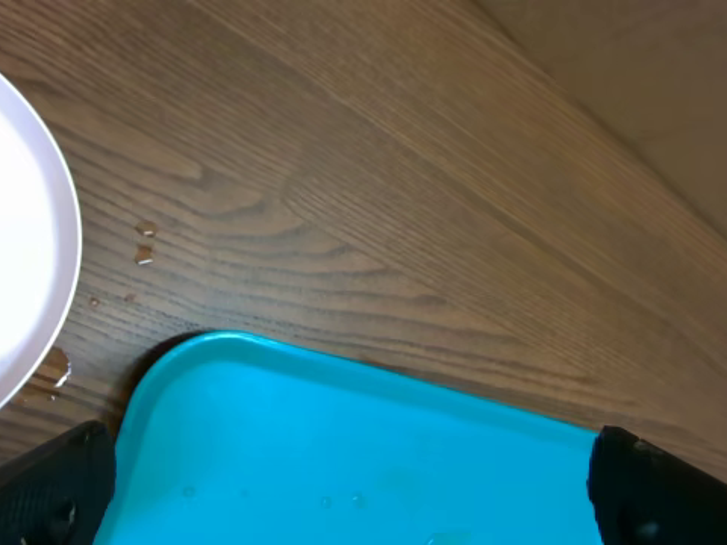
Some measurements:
Point column 32, row 179 — depth in millimetres? Leave out the unit.
210

Compute the depth difference, point column 621, row 392 minus point column 138, row 236. [millimetres] Leave out the unit.
209

How far away does point column 102, row 321 sit from the point where this was shot in millimetres? Leave out the unit.
233

Find the distance between point column 81, row 376 and the camera. [millimetres] Leave out the unit.
224

Can you measure point column 356, row 121 to point column 470, row 364 in millimetres? Leave out the unit.
189

Could you estimate how far point column 356, row 121 is from the camera in millimetres? Leave out the unit.
334

For this image, determine the depth of point column 470, row 364. [millimetres] Leave out the unit.
359

What's the distance between point column 138, row 236 and point column 81, row 376 in millimetres? Leave out the unit.
72

